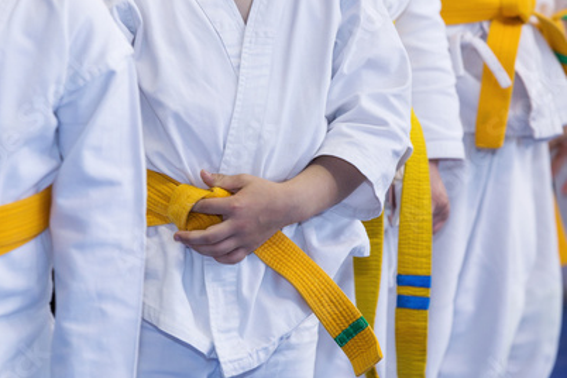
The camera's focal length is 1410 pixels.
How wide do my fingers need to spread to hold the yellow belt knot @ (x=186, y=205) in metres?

0.06

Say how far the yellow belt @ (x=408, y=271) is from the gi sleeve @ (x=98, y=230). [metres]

0.54

